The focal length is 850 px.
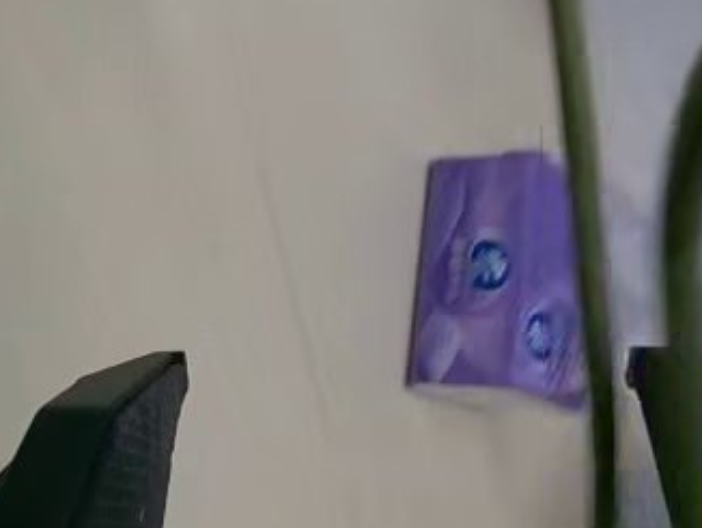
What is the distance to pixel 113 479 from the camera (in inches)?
2.91

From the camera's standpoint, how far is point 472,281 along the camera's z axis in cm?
41.2

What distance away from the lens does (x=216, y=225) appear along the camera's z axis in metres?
0.292

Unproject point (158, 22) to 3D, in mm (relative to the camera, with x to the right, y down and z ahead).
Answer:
(-60, -75, 268)

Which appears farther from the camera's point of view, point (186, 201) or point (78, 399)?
point (186, 201)

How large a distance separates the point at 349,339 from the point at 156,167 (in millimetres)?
135

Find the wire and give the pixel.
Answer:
(571, 106)

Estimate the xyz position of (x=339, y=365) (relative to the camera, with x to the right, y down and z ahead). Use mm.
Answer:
(-5, 43, 361)

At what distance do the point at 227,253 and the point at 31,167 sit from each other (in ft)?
0.289

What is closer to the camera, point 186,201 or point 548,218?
point 186,201

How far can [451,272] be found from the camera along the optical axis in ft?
1.369

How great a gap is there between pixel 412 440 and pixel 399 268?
8.5 centimetres

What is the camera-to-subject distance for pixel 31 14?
222mm

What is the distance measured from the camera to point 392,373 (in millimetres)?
404

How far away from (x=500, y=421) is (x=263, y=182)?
0.267 metres

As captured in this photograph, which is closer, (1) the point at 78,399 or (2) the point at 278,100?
(1) the point at 78,399

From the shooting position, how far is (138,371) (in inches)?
3.62

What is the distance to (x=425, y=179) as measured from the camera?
1.456 ft
